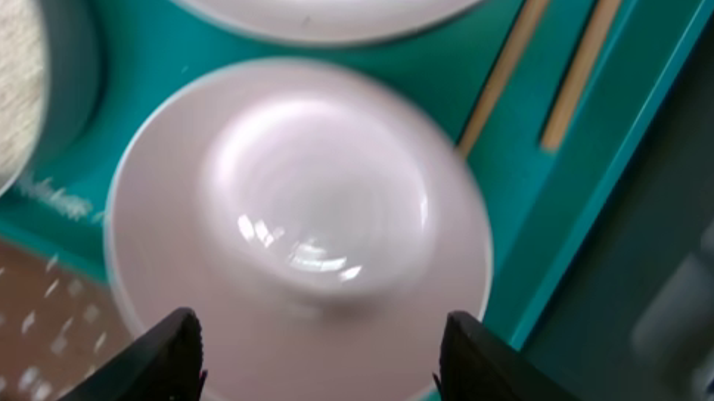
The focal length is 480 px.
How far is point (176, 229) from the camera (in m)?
0.176
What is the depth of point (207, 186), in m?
0.184
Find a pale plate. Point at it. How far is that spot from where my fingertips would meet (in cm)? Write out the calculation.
Where the fingertips would meet: pixel (317, 336), depth ≈ 9.5 cm
Pale plate: pixel (314, 363), depth ≈ 16.9 cm
Forward = object depth - fingertip depth = 16.9 - 9.5 = 7.4 cm
Right of the fingertips ≈ -0.1 cm
Down from the fingertips ≈ 3.7 cm
Total distance = sqrt(forward^2 + right^2 + down^2) = sqrt(7.4^2 + (-0.1)^2 + 3.7^2) = 8.3 cm
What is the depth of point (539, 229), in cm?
17.3
